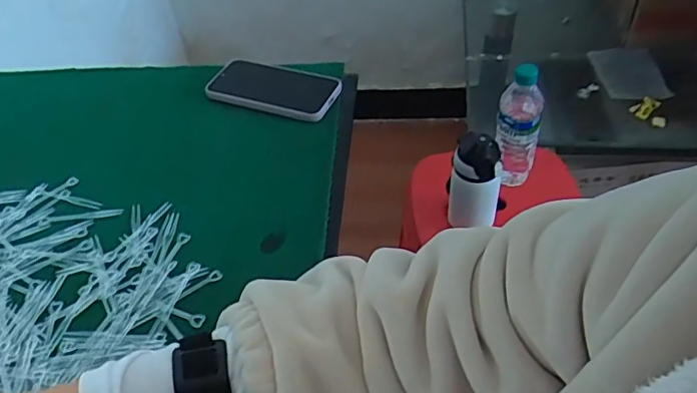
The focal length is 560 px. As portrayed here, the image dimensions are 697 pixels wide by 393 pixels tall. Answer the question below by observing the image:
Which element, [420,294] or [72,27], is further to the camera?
[72,27]

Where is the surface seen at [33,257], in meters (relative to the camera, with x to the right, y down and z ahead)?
(-0.298, 0.057, 0.531)

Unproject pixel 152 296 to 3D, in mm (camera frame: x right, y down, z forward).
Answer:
(-172, 87, 491)

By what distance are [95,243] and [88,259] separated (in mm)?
18

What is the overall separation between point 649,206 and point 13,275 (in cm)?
52.3

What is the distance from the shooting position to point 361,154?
5.312 ft

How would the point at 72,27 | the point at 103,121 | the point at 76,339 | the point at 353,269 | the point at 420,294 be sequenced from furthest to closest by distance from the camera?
the point at 72,27 > the point at 103,121 > the point at 76,339 > the point at 353,269 > the point at 420,294

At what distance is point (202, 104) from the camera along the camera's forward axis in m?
0.666

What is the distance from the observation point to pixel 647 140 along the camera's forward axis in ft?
3.372

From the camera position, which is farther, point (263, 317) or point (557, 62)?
point (557, 62)

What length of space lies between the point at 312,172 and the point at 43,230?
0.963 ft

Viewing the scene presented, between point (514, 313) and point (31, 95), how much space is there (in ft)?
2.140

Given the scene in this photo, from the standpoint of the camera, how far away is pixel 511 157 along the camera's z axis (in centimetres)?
91.0

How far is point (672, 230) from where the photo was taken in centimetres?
24.9

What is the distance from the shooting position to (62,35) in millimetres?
1131

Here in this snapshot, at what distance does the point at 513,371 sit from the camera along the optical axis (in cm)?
31.9

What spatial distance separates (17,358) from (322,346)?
0.268 metres

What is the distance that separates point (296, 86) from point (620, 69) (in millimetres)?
801

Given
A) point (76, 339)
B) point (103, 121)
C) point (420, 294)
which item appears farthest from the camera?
point (103, 121)

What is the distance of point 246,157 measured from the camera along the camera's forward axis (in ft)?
2.213

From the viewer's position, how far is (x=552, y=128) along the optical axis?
1.054 m

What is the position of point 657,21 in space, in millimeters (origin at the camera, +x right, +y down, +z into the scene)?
(631, -357, 1144)

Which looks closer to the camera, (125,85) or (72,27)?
(125,85)
